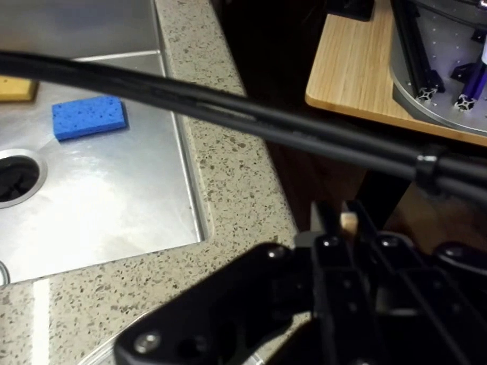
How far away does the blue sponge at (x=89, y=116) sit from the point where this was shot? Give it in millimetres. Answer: 658
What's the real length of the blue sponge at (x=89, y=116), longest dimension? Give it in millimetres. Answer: 112
